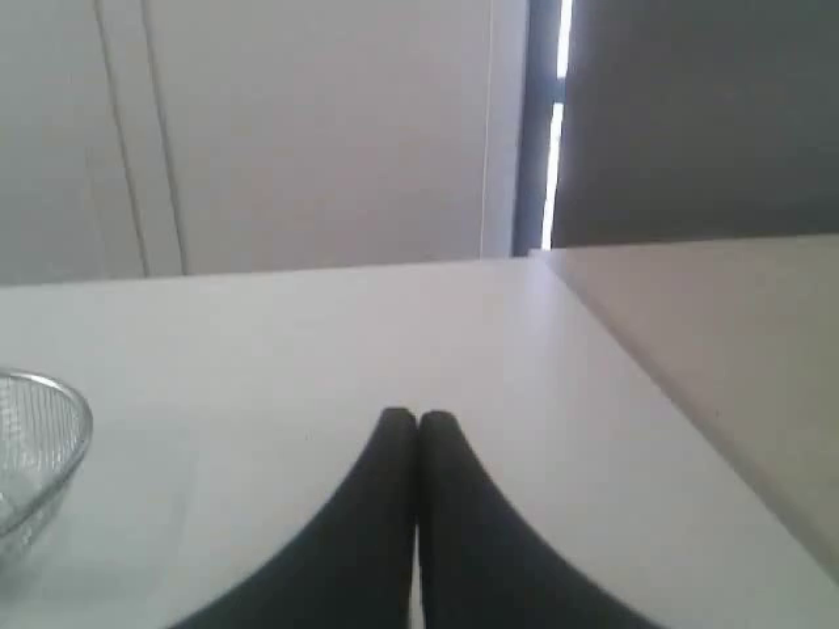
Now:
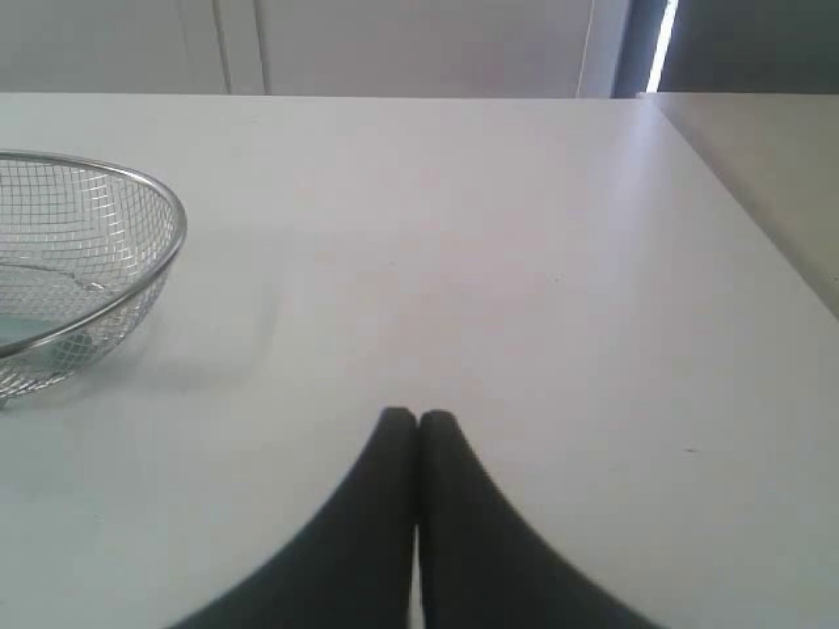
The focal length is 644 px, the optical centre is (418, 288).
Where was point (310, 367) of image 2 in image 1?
[222, 565]
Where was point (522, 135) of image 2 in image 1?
[429, 299]
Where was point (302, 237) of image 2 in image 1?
[216, 421]
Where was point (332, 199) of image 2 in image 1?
[247, 377]
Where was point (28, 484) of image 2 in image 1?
out of view
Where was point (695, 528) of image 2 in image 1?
out of view
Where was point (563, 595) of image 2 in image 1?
on the gripper
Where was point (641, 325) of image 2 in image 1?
[549, 482]
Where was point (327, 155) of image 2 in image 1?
[242, 332]
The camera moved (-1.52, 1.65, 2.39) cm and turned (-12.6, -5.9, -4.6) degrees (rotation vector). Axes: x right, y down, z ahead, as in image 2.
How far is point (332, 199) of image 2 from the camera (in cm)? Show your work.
In image 1: (247, 377)
Lens distortion: small
Corrected for the turn = (247, 377) rotated by (12.6, 5.9, 4.6) degrees = (316, 223)
Parallax in y = 223 − 199 = 24 px
Pixels from centre = 223 − 288 = -65 px
Depth = (focal length × move down − pixels from centre × move ahead) / parallax = (644 × 1.65 − (-65) × 2.39) / 24 = (1062.6 − (-155.35)) / 24 = 1217.95 / 24 = 50.7 cm
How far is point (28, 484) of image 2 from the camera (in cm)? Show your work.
In image 1: out of view, so can't triangulate
Depth by eye ≈ 29.1 cm
